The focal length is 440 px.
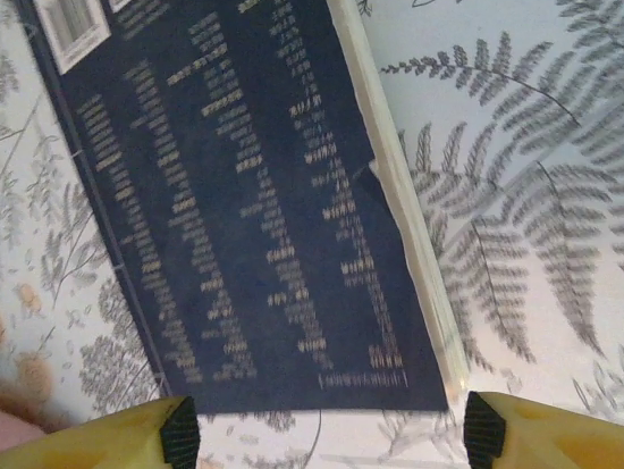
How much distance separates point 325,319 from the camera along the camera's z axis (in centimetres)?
14.2

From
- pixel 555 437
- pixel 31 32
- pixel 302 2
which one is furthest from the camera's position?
pixel 31 32

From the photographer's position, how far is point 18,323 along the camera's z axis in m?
0.24

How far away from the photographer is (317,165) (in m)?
0.13

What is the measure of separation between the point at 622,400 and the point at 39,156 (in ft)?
0.81

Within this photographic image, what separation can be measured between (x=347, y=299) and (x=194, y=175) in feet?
0.22

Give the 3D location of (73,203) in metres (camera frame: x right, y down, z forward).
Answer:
(-0.109, -0.014, 0.204)

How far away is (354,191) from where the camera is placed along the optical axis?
0.12 metres

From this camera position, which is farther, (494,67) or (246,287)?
(246,287)

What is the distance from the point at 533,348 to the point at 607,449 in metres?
0.07

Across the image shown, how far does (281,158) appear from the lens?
13.4 cm

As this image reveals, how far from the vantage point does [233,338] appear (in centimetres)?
16.4

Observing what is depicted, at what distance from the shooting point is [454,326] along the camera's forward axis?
13.5 centimetres

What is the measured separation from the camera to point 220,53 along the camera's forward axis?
0.14 meters

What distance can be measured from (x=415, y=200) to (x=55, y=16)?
151 mm

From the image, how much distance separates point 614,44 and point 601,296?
0.07m

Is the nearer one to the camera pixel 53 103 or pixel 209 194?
pixel 209 194

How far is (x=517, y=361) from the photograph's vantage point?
0.13m

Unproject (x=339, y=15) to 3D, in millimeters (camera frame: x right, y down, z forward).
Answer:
(7, -57, 116)

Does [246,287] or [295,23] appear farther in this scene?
[246,287]

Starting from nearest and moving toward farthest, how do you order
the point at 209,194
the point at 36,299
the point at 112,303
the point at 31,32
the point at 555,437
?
the point at 555,437, the point at 209,194, the point at 31,32, the point at 112,303, the point at 36,299

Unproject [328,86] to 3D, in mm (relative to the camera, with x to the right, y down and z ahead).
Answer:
(5, -40, 121)

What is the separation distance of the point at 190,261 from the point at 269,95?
69 millimetres
